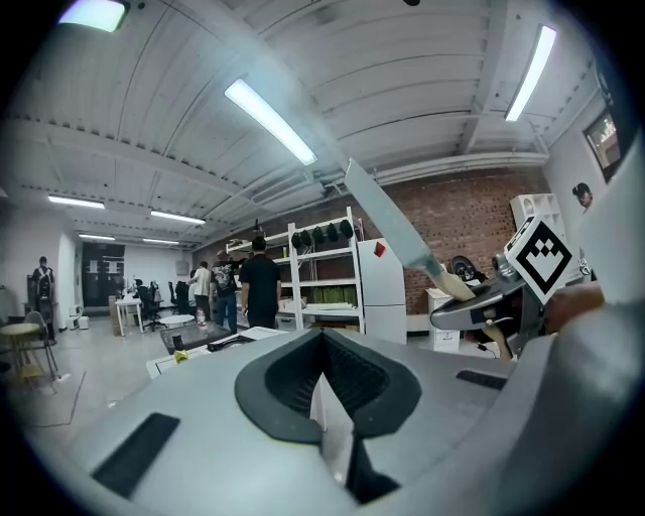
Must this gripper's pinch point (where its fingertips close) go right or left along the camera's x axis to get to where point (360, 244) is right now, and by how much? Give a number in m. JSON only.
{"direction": "right", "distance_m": 0.511}

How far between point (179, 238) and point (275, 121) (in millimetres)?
5637

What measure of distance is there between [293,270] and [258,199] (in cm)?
162.0

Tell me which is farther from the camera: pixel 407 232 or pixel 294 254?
pixel 294 254

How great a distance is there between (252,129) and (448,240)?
10.199ft

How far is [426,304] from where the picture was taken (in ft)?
6.68

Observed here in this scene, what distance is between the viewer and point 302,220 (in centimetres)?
306.8

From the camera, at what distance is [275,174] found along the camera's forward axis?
7.767ft

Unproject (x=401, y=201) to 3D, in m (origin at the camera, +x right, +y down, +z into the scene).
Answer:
(1.340, -0.904, 2.258)

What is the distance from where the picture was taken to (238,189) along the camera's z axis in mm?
2502

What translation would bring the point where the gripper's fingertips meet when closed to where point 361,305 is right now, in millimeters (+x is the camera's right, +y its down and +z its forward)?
(507, 581, 1717)

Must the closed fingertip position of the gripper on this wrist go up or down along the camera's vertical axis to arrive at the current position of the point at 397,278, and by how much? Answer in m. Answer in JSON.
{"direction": "down", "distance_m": 0.224}

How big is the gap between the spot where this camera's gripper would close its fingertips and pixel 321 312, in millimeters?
2124

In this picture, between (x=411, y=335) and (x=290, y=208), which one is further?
(x=290, y=208)

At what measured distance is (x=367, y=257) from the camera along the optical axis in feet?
6.18

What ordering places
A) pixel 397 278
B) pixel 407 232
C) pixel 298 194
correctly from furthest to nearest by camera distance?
pixel 298 194
pixel 397 278
pixel 407 232

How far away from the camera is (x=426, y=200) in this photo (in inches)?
81.84

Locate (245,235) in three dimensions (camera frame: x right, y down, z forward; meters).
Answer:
(-2.058, -0.560, 3.908)

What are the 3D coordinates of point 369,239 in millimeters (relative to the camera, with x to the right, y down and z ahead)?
(822, -275, 2478)

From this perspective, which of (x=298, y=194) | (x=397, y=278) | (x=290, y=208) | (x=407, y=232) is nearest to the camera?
(x=407, y=232)

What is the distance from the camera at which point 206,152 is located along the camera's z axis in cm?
157.6

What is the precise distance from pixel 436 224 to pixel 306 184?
2173 mm

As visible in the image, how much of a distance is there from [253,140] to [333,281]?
7.208 feet

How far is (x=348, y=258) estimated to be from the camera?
2593mm

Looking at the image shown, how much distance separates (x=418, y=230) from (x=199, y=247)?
23.255 ft

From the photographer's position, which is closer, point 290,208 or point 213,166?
point 213,166

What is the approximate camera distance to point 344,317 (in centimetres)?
240.6
